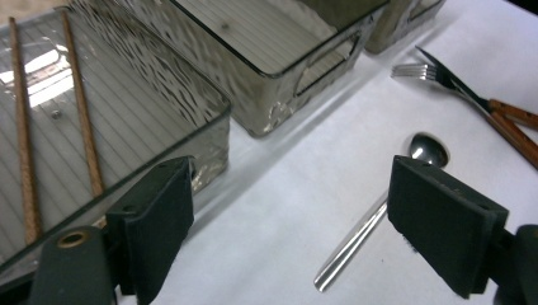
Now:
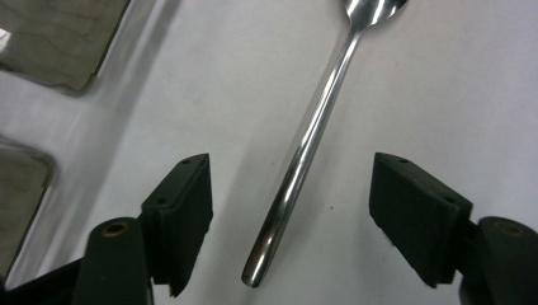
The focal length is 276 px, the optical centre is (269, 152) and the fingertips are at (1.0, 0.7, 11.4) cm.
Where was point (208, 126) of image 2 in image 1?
[321, 183]
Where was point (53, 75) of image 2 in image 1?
[249, 123]
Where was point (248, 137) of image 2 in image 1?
[342, 199]
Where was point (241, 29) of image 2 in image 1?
[353, 144]
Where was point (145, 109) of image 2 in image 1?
[288, 160]
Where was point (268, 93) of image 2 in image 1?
[359, 180]
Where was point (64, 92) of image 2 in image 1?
[249, 133]
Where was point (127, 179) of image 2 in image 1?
[263, 191]
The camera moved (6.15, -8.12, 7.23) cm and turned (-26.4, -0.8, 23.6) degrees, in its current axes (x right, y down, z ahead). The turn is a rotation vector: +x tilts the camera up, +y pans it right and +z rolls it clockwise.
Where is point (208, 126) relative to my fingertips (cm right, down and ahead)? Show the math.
Match in image 1: (321, 183)
Lens distortion: small
Corrected for the turn = (321, 183) rotated by (26.4, 0.8, -23.6) degrees = (310, 28)
Disparity in x = 310 - 208 = 102 px
Pixels from centre = 310 - 269 = 41 px
Depth = (focal length * move right - pixels from centre * move ahead) / disparity = (276 * 6.15 - 41 * 7.23) / 102 = (1697.4 - 296.43) / 102 = 1400.97 / 102 = 13.7 cm
Right of the camera = (x - centre x) * depth / focal length = (208 - 269) * 13.7 / 276 = -3.0 cm
Down from the camera = (y - centre y) * depth / focal length = (126 - 152) * 13.7 / 276 = -1.3 cm
Offset = (right, down, depth) - fingertips = (-3.0, -1.3, 13.7) - (1.0, 0.7, 11.4) = (-4.0, -2.0, 2.3) cm
Would closing now pinch that exact spot? no
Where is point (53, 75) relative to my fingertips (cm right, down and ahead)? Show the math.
Match in image 1: (249, 123)
Lens distortion: small
Corrected for the turn = (249, 123) rotated by (26.4, 0.8, -23.6) degrees = (209, -6)
Disparity in x = 209 - 53 = 156 px
Pixels from centre = 209 - 269 = -60 px
Depth = (focal length * move right - pixels from centre * move ahead) / disparity = (276 * 6.15 - (-60) * 7.23) / 156 = (1697.4 - (-433.8)) / 156 = 2131.2 / 156 = 13.7 cm
Right of the camera = (x - centre x) * depth / focal length = (53 - 269) * 13.7 / 276 = -10.7 cm
Down from the camera = (y - centre y) * depth / focal length = (75 - 152) * 13.7 / 276 = -3.8 cm
Offset = (right, down, depth) - fingertips = (-10.7, -3.8, 13.7) - (1.0, 0.7, 11.4) = (-11.7, -4.5, 2.3) cm
Would closing now pinch that exact spot? no
